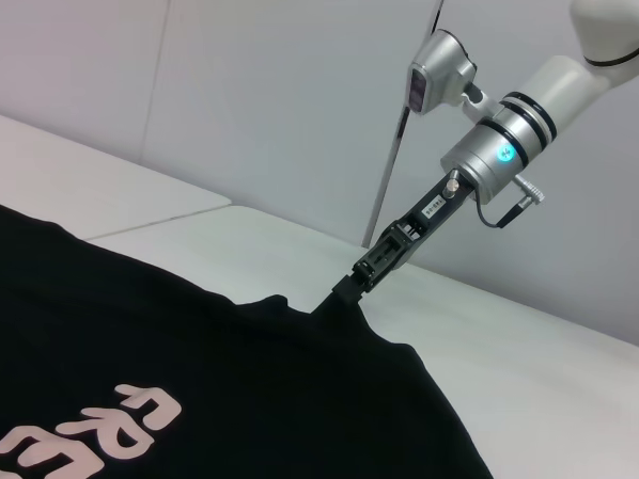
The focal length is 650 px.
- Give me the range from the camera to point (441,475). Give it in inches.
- about 16.0 in
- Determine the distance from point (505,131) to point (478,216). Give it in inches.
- about 12.3 in
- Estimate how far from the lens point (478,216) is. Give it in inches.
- about 33.7 in
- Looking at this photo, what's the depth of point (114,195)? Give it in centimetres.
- about 81.7 cm
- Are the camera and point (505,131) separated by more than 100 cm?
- nope
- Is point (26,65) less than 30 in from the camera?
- nope
